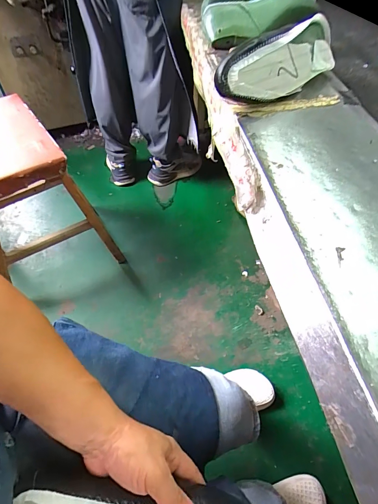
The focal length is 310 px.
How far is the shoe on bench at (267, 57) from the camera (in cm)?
55.6
